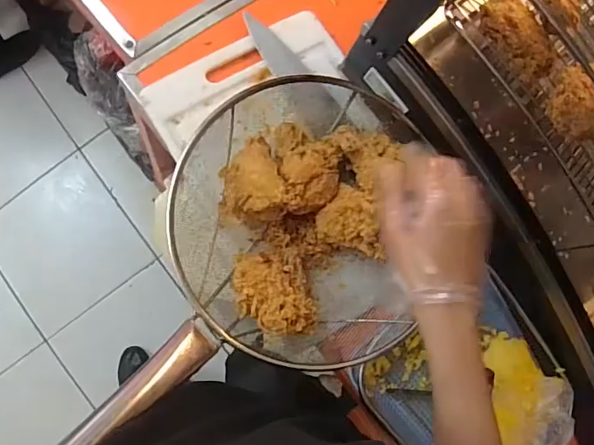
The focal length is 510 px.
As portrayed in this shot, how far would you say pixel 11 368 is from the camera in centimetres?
125.2

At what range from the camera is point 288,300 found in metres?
0.467

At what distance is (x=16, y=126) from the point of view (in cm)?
136.4

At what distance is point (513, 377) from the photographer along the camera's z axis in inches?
22.49

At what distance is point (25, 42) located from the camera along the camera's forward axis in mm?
1343

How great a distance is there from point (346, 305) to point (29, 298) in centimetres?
112.6

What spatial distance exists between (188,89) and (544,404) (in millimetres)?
573

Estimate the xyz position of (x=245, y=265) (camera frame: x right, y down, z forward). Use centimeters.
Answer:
(-5.0, 4.2, 49.2)

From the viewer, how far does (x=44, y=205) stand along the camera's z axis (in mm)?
1356

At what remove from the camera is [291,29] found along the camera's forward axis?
0.598m

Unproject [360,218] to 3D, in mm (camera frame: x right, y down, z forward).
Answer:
(64, -4, 509)

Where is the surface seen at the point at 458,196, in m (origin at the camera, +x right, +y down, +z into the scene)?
(0.133, -0.021, 0.397)

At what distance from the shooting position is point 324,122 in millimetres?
611

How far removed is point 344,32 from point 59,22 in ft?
3.432

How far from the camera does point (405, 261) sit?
1.307ft
